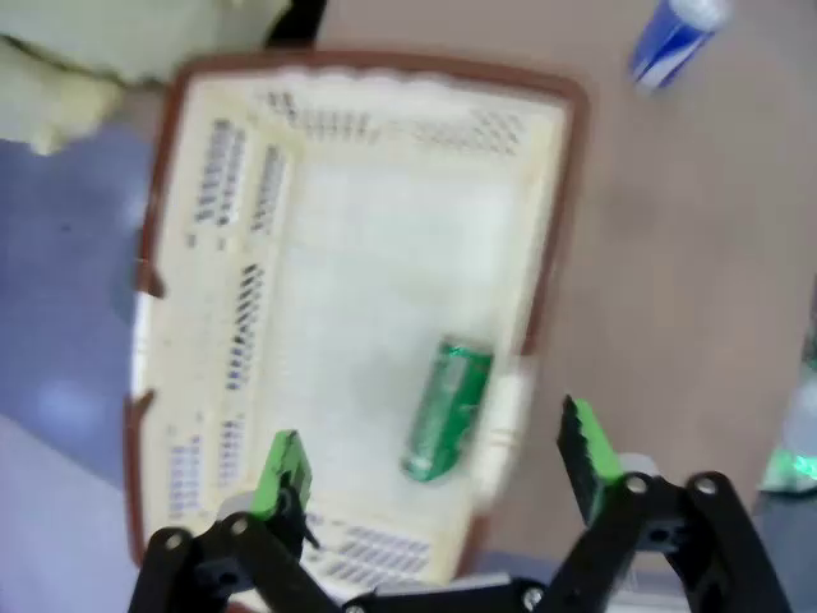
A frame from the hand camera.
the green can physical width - 6 cm
